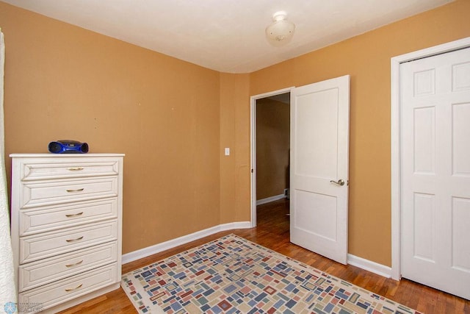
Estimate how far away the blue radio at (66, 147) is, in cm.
180.8
